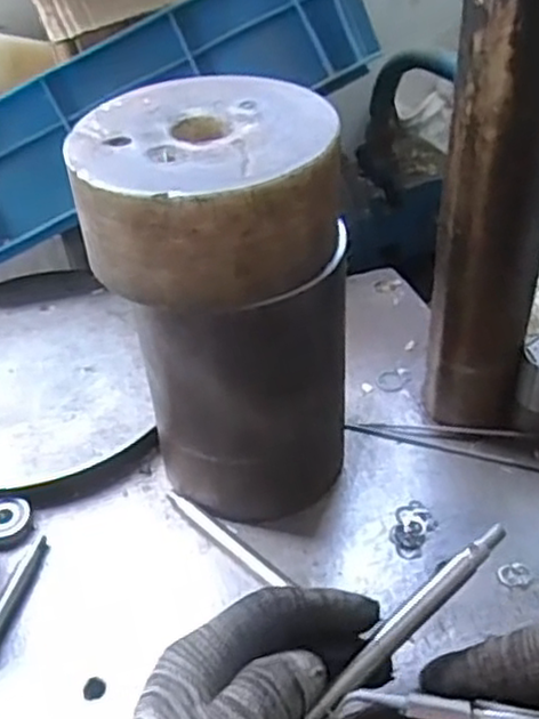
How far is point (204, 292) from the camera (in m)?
0.44
